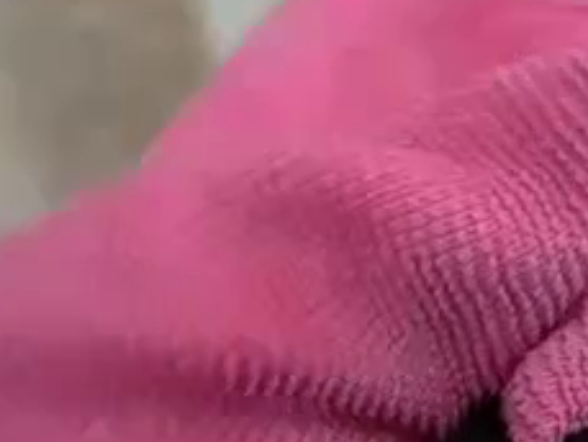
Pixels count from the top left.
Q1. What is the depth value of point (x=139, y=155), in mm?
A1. It's 144 mm away.

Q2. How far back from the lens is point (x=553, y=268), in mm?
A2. Roughly 85 mm from the viewpoint.

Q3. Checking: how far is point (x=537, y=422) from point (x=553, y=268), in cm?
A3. I get 1.6 cm.

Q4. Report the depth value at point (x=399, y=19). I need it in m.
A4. Approximately 0.133 m.

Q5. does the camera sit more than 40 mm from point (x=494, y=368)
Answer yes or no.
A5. yes

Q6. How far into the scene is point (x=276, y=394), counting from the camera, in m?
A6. About 0.088 m.

